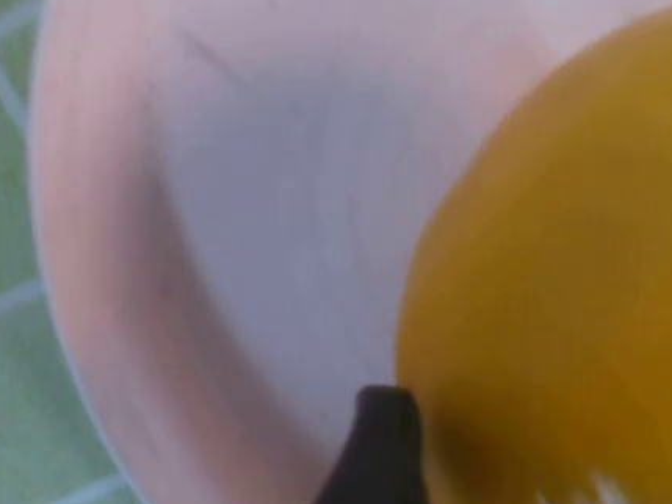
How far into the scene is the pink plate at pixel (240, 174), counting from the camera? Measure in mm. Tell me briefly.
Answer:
Depth: 161 millimetres.
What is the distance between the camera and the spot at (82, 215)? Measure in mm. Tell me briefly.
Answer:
About 152 millimetres.
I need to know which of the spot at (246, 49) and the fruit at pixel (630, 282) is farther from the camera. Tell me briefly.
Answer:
It would be the spot at (246, 49).
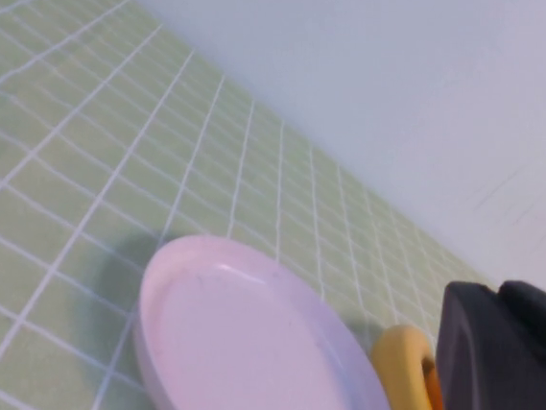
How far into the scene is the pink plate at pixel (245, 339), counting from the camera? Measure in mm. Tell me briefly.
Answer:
Depth: 362 millimetres.
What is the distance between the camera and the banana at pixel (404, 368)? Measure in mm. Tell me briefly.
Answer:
About 396 millimetres.
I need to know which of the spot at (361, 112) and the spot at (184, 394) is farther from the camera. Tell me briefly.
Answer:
It would be the spot at (361, 112).
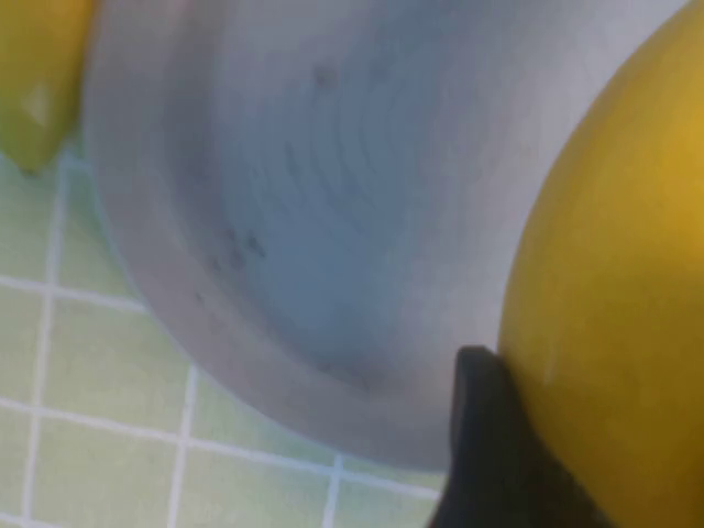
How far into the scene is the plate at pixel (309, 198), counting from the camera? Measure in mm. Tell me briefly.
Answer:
Depth: 193 millimetres.
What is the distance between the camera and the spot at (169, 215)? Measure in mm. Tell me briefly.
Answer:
About 192 millimetres.
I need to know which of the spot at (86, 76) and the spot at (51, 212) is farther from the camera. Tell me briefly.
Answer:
It would be the spot at (51, 212).
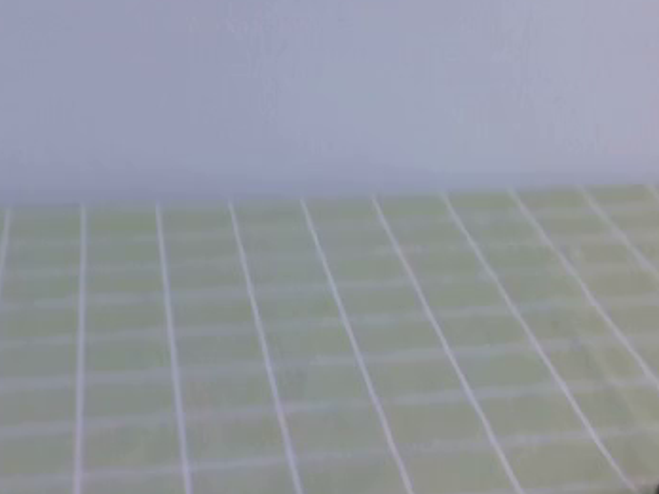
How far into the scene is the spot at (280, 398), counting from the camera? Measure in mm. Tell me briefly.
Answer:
Depth: 555 millimetres.
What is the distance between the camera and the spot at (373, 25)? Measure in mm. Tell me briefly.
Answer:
About 723 millimetres.
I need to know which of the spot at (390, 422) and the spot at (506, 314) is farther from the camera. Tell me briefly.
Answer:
It would be the spot at (506, 314).
